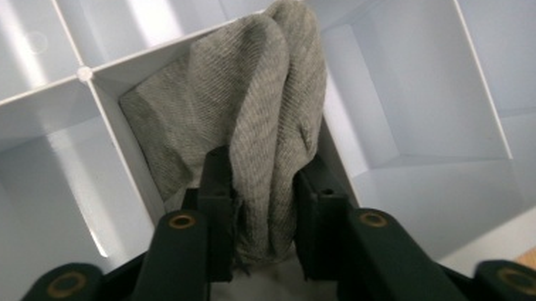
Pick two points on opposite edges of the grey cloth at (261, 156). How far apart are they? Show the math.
Real size ≈ 5.0 cm
Edges: (205, 39), (294, 223)
Size in the image = √((294 - 205)² + (223 - 39)²) = 204 px
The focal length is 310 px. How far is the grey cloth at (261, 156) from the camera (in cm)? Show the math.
Distance from the camera = focal length × real size / size in the image = 310 × 5.0 / 204 = 7.6 cm
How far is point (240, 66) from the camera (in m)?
0.074
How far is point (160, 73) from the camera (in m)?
0.089
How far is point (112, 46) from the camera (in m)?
0.132
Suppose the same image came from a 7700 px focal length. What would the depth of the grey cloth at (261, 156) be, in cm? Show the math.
Distance from the camera = focal length × real size / size in the image = 7700 × 5.0 / 204 = 188.7 cm
